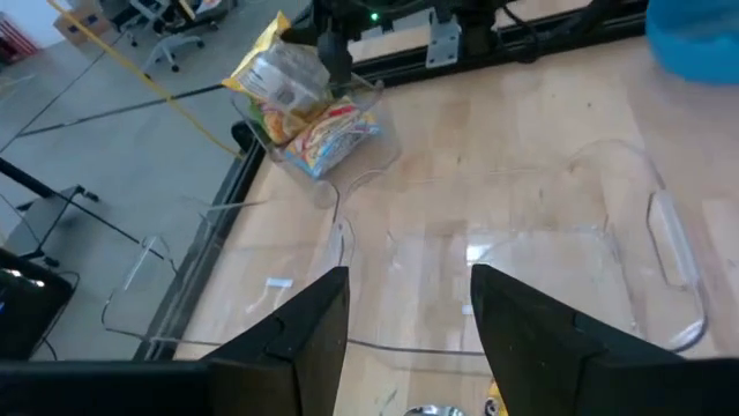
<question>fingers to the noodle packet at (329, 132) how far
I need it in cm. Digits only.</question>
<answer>41.8</answer>
